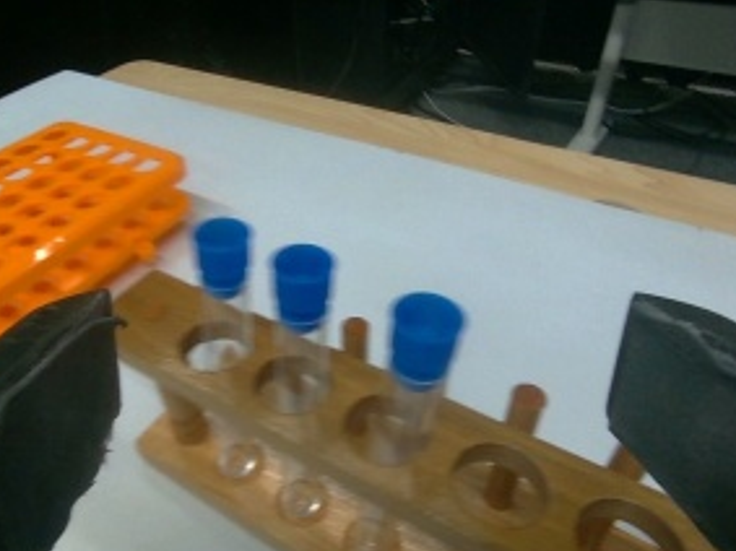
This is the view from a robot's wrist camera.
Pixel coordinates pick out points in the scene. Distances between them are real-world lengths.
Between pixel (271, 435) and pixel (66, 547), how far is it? approximately 12.1 centimetres
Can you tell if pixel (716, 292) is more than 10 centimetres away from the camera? yep
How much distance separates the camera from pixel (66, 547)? approximately 20.4 centimetres
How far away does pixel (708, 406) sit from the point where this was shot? approximately 7.5 centimetres
